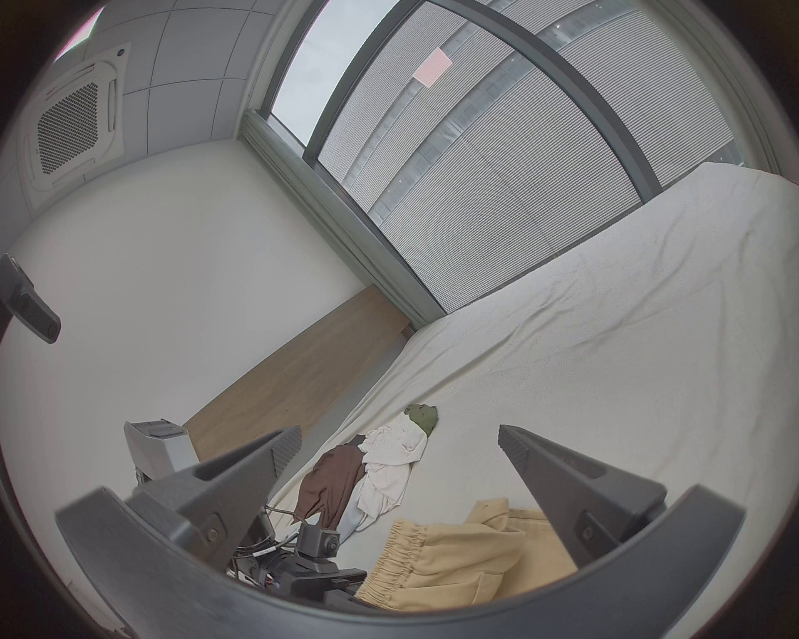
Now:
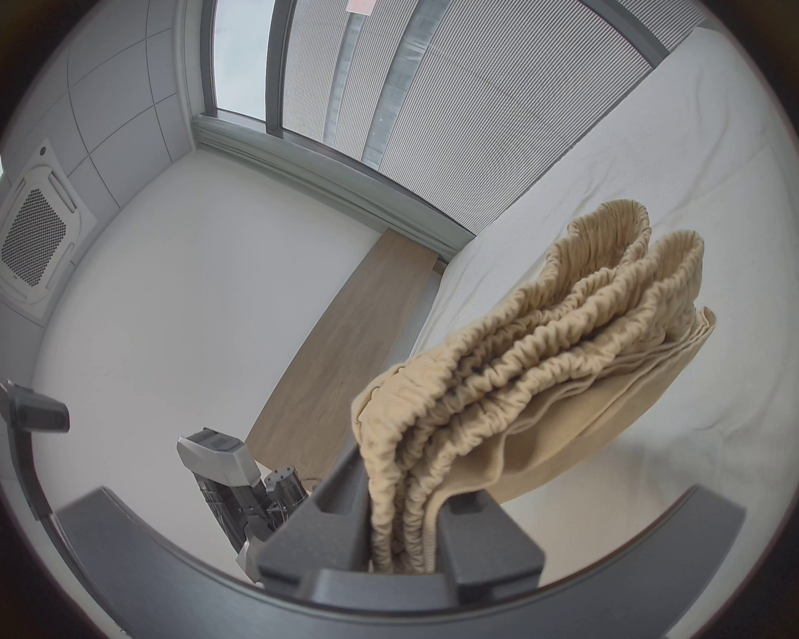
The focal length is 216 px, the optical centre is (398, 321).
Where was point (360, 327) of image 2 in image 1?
[319, 363]
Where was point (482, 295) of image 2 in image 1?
[437, 367]
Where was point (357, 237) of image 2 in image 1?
[343, 282]
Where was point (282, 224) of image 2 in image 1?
[281, 244]
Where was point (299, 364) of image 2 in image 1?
[251, 379]
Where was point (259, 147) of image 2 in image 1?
[289, 167]
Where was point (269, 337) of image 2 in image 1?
[231, 343]
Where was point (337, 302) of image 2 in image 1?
[306, 334]
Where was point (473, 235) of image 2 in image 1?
[445, 313]
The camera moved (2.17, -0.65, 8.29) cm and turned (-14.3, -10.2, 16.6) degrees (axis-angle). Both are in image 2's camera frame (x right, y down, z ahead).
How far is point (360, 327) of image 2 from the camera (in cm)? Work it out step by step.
In image 1: (319, 363)
Lens distortion: small
Without the rotation = (319, 363) rotated by (14.3, 10.2, -16.6) degrees = (368, 323)
Disparity in x = 368 − 360 = 8 px, too small to triangulate
Depth by eye ≈ 108.4 cm
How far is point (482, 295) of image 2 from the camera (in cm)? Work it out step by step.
In image 1: (437, 367)
Lens distortion: small
Without the rotation = (437, 367) rotated by (14.3, 10.2, -16.6) degrees = (482, 295)
Disparity in x = 482 − 482 = 0 px, too small to triangulate
Depth by eye ≈ 69.2 cm
